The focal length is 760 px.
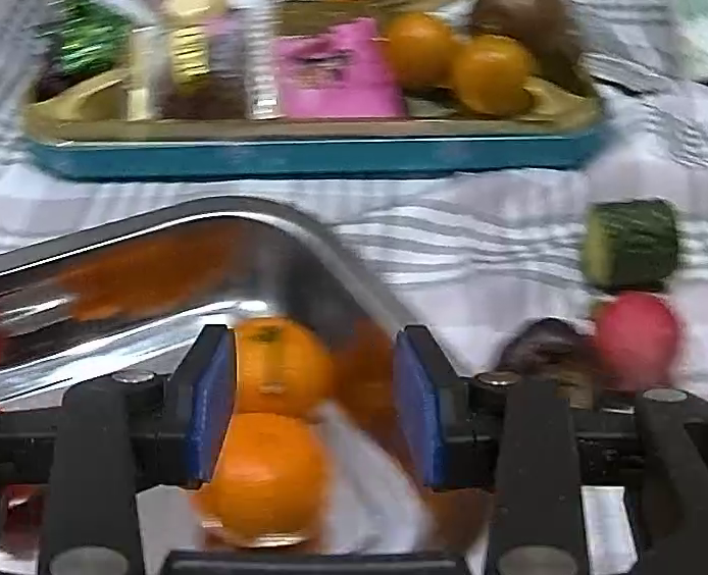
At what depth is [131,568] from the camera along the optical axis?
65 millimetres

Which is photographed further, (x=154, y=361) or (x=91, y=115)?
(x=91, y=115)

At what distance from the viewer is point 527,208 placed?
0.336 meters

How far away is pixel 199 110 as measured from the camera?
0.342m

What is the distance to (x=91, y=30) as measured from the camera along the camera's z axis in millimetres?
377

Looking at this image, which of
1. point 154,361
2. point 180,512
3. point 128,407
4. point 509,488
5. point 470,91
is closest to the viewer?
point 509,488

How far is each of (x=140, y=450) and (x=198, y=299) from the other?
7.42 inches

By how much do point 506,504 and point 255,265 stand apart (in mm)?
218

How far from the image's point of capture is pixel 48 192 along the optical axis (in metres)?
0.342

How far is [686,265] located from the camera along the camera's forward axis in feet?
1.031

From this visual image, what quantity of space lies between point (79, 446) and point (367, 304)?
0.564ft

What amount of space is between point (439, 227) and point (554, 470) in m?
0.242

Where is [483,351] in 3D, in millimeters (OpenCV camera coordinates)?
(46, 23, 271)

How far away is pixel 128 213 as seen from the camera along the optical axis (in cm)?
33.5

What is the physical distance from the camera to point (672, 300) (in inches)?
11.74

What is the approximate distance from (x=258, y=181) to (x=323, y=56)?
7.4 cm

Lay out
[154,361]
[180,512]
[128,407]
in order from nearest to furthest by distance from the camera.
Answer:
[128,407], [180,512], [154,361]

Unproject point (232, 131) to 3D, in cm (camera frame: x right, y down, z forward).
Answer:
(-5.6, -7.1, 34.1)

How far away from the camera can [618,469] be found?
0.097 metres

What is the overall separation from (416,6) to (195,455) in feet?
1.289

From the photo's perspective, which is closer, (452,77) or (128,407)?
(128,407)

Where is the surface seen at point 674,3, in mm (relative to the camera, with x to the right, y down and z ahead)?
(217, -181, 448)
